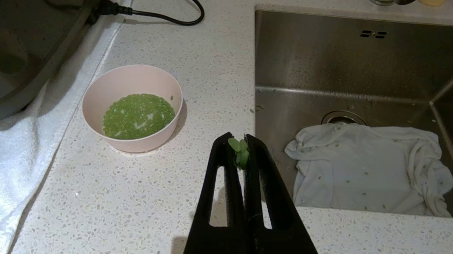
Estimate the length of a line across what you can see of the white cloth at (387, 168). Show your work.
Physical size ≈ 29.7 cm
Opposite edges: (297, 162), (450, 173)
Size in the image = √((450 − 297)² + (173 − 162)²) = 153 px
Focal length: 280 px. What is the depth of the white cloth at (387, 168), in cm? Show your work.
Depth = focal length × physical size / size in the image = 280 × 29.7 / 153 = 54.4 cm
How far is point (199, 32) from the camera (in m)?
0.45
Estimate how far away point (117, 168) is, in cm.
33.0
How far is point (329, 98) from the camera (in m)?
0.64
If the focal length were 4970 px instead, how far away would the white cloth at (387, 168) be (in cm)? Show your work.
Depth = focal length × physical size / size in the image = 4970 × 29.7 / 153 = 964.8 cm
